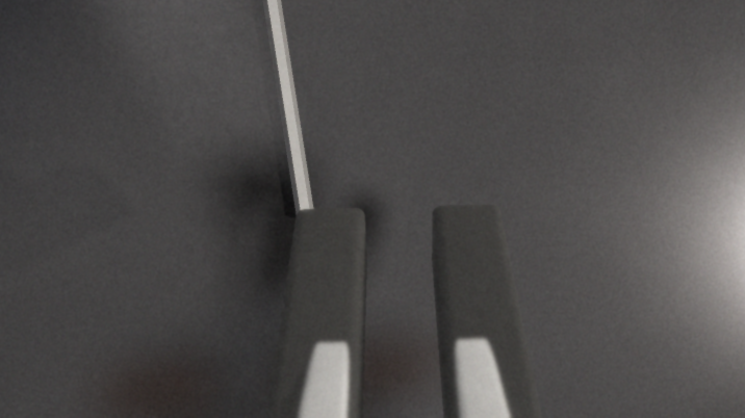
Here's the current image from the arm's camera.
What is the depth gap between the gripper fingertips and the driver bit, along the approach direction only?
Answer:
2.2 in
How far is the spot at (435, 5) from my fingertips?
Answer:
2.8 in
quick check: the driver bit left or right of the tool tip
Answer:
left
